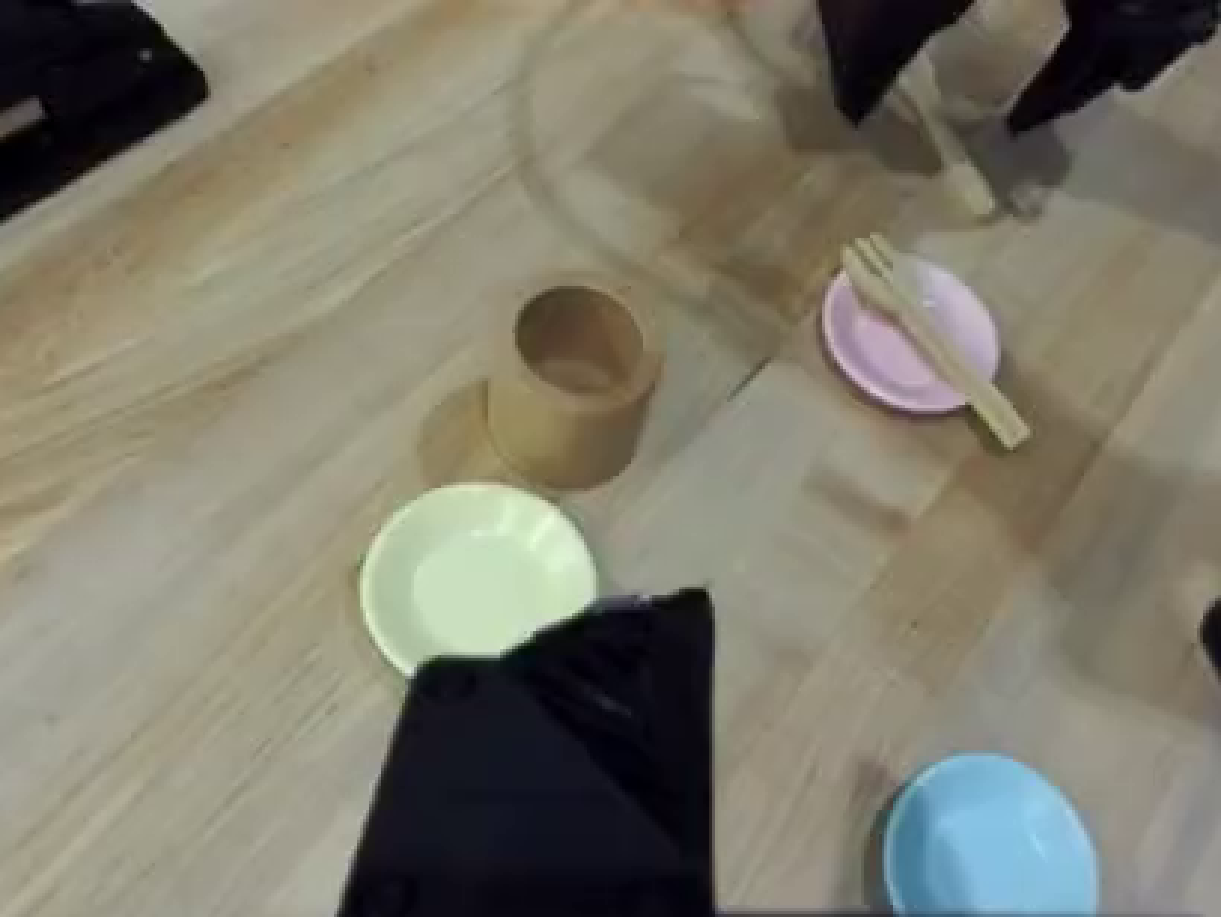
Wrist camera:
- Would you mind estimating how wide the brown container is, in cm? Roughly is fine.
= 5
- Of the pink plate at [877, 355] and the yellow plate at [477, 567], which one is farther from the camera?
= pink plate
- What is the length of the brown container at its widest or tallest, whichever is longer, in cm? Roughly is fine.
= 8
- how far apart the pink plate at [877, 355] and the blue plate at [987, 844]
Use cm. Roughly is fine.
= 20
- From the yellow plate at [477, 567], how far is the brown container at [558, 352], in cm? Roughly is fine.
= 9
